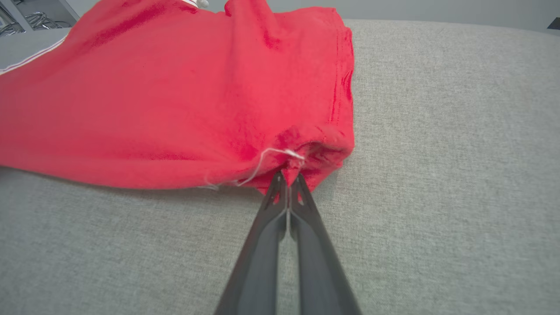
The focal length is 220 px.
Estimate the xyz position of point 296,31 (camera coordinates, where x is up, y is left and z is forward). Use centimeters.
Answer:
(12.4, -1.7, 20.9)

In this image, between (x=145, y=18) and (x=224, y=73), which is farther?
(x=145, y=18)

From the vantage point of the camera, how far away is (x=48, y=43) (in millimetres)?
286

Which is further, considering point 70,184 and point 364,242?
point 70,184

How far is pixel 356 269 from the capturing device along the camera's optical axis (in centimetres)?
11.8

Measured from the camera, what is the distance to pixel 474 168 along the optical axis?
0.139 metres

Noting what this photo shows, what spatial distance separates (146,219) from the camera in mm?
140

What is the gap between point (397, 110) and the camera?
0.546 ft

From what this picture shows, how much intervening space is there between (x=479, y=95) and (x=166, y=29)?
0.324 m

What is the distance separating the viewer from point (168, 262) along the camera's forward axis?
0.128 m

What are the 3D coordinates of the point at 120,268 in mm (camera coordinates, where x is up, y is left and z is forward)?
(-68, 97, 128)

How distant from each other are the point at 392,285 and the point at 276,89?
0.152m

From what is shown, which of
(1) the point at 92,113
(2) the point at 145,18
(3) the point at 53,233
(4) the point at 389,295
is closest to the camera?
(4) the point at 389,295

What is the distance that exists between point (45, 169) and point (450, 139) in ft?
1.012

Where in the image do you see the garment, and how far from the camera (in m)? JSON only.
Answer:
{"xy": [153, 96], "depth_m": 0.186}

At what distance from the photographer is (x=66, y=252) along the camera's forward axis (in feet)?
0.445

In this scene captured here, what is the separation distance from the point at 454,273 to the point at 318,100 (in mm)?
135

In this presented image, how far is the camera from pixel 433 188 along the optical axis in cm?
13.5
